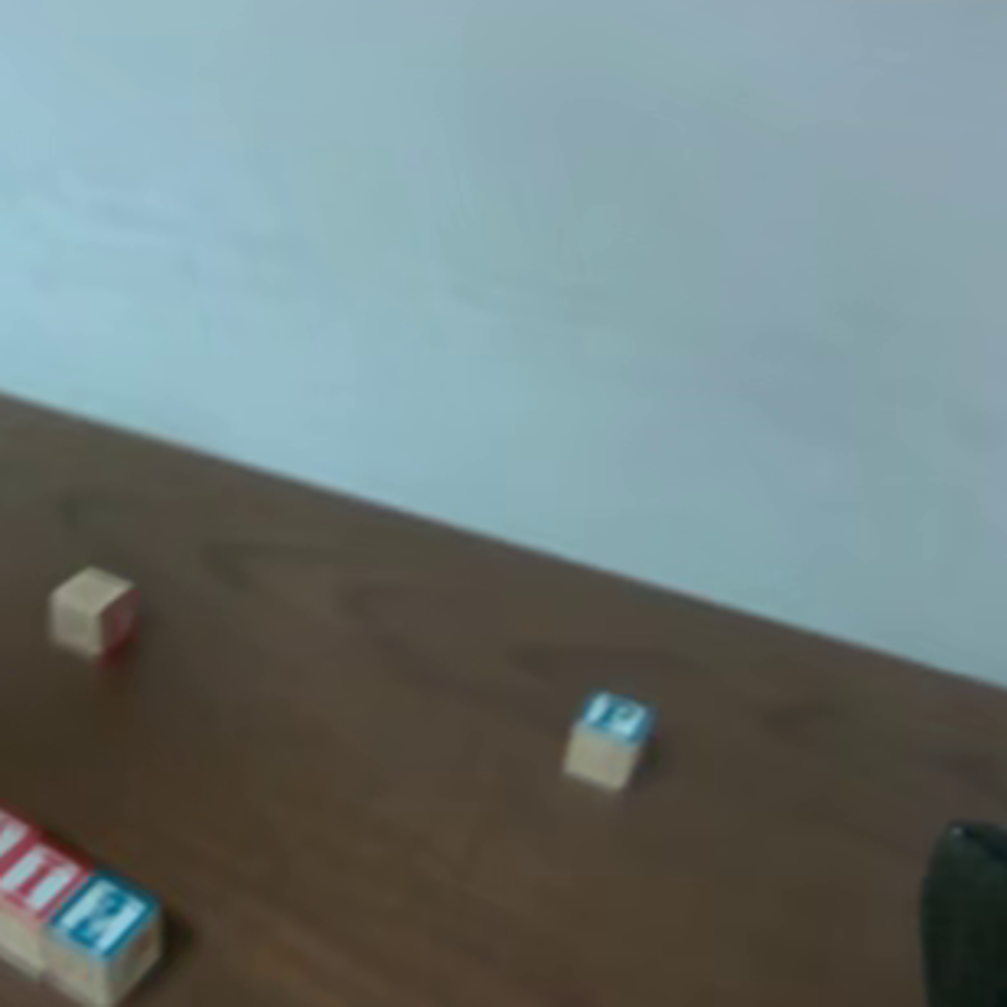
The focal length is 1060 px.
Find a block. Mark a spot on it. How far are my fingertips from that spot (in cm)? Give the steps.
Where the fingertips would meet: pixel (388, 909), depth ≈ 9.5 cm
Block: pixel (614, 725), depth ≈ 49.3 cm
Forward = object depth - fingertip depth = 49.3 - 9.5 = 39.8 cm
Right of the fingertips ≈ 10.4 cm
Down from the fingertips ≈ 6.1 cm
Straight-line distance = √(forward² + right² + down²) = √(39.8² + 10.4² + 6.1²) = 41.6 cm
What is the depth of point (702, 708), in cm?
55.7
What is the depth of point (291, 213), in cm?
68.4
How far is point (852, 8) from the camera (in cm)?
50.9
